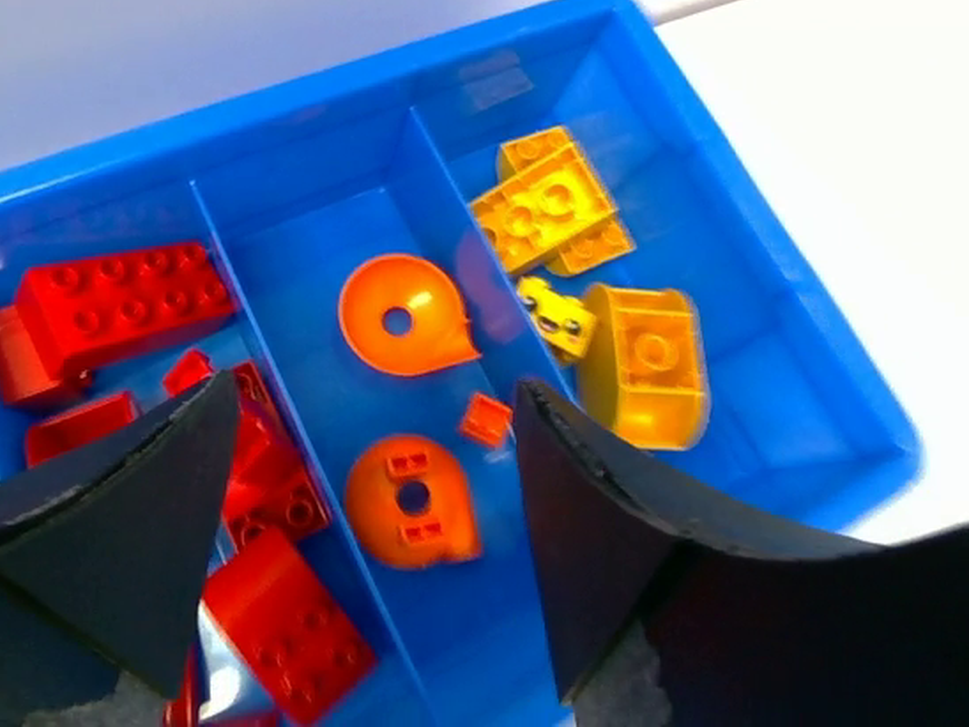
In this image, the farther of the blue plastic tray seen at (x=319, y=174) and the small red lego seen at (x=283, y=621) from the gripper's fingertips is the blue plastic tray.
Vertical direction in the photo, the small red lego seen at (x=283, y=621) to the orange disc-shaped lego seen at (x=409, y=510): up.
